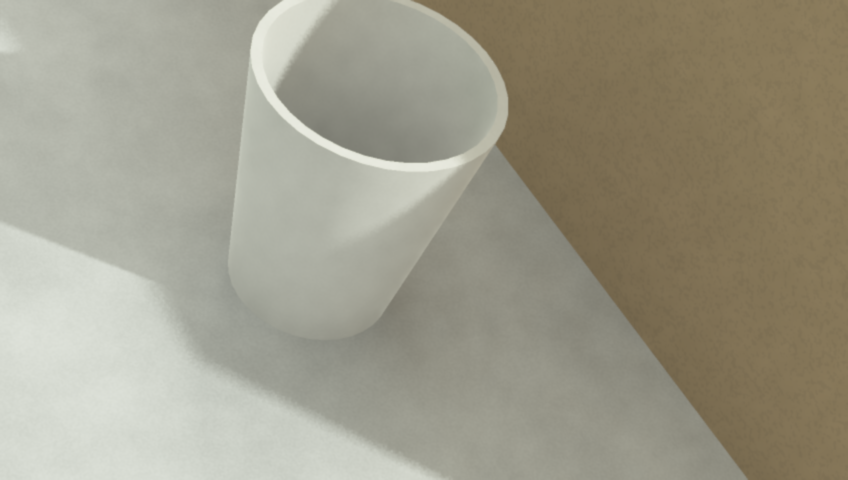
Question: Check: pixel [702, 411] nearer than 100 cm to camera? Answer yes or no.
Answer: Yes

Question: Depth of the cup at pixel [333, 201] from the viewer?
Answer: About 43.9 cm

Question: Compute the depth of pixel [149, 251] in camera coordinates.
Answer: About 49.6 cm

